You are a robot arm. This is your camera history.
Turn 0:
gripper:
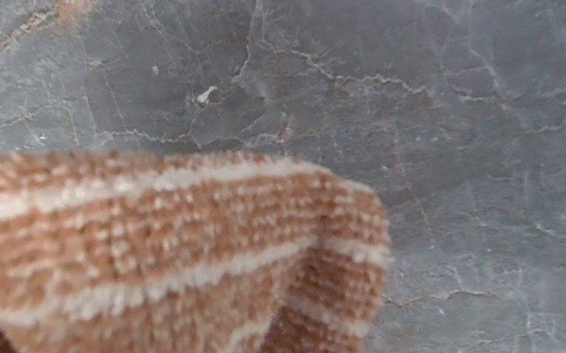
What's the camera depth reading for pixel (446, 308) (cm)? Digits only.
18.2
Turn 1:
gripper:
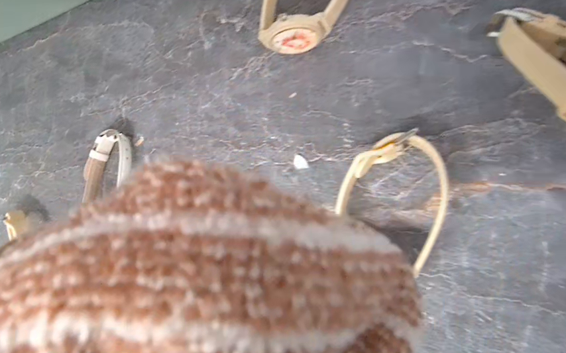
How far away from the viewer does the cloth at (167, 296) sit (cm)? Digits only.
5.7
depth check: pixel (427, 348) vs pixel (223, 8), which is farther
pixel (223, 8)
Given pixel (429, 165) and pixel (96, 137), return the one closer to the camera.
pixel (429, 165)
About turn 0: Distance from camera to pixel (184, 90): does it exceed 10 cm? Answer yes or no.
Yes.
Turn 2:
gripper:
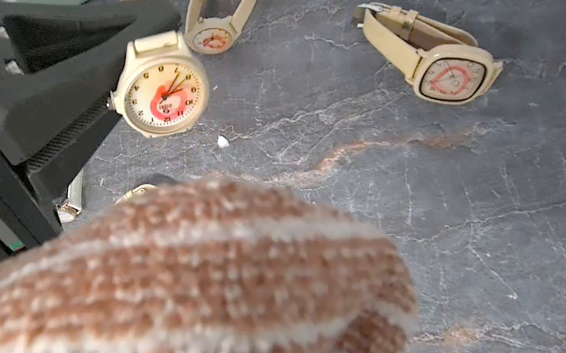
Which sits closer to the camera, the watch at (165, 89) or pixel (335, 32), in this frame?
watch at (165, 89)
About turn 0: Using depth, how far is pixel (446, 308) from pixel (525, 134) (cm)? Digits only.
6.2
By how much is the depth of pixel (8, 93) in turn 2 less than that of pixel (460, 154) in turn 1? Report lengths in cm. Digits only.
15.8
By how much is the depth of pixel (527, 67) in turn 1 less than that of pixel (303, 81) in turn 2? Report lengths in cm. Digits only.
6.6
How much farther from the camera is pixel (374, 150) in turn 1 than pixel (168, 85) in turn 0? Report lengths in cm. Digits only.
12.5
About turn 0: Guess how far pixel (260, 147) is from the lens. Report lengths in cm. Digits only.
16.4
